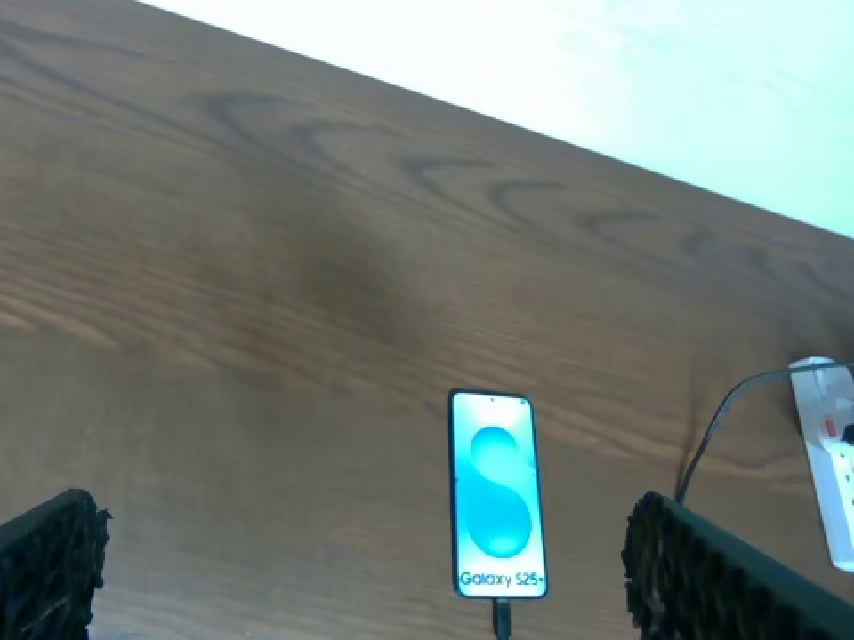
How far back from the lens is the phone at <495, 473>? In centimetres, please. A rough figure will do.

Approx. 47 centimetres.

